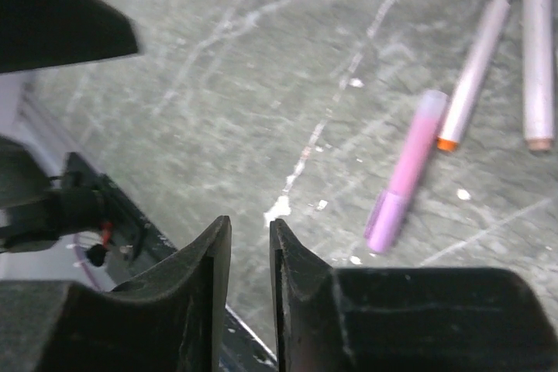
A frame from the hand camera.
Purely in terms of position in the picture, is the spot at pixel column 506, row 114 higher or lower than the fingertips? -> higher
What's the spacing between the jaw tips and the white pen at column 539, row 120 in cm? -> approximately 18.1 centimeters
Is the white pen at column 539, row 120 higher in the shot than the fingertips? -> yes
